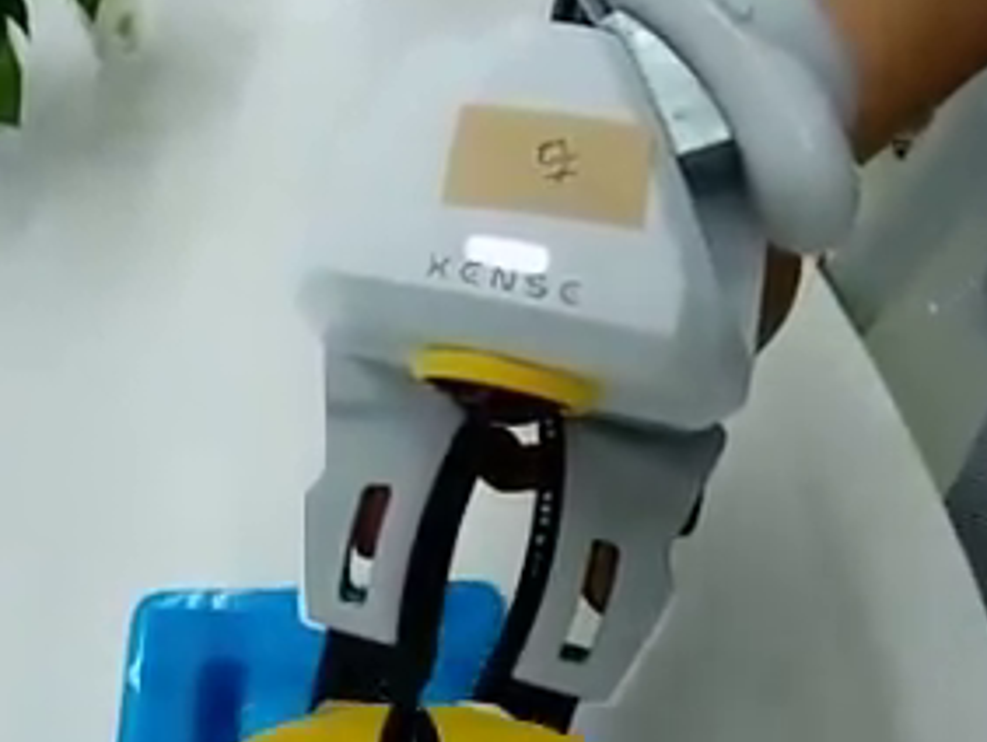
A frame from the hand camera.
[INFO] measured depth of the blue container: 254 millimetres
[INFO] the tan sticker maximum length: 24 millimetres
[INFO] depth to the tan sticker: 87 millimetres
